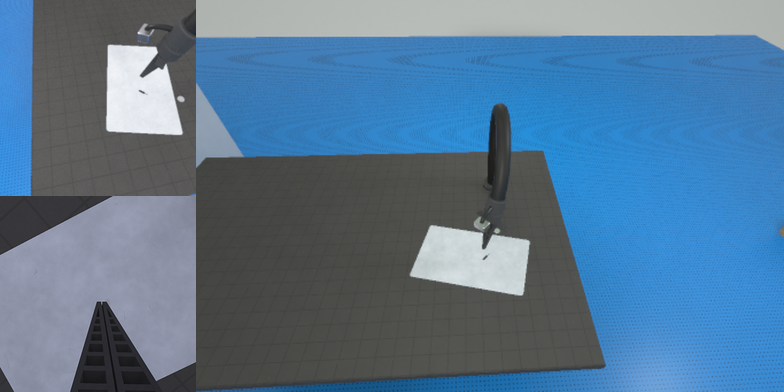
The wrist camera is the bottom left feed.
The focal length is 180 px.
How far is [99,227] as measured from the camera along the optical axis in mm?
232

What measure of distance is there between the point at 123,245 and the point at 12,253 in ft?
0.473

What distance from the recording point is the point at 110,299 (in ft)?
0.788

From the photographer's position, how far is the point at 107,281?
238 millimetres

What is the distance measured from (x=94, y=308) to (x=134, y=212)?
134 millimetres

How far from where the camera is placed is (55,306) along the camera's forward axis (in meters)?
0.236

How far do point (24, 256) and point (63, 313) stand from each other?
9.1 cm

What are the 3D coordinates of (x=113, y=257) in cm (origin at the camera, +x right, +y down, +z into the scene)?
(2.0, -4.8, 23.6)

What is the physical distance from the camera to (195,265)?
24.3cm

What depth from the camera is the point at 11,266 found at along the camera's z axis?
229mm

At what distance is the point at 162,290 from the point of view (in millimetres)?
243

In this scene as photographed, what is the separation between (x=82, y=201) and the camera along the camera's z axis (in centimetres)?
22.8

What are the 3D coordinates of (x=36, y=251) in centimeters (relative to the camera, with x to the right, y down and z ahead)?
(-7.9, -5.6, 22.9)

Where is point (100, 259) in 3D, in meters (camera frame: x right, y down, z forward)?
(0.003, -0.044, 0.235)

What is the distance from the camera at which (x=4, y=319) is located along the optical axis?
0.234 m
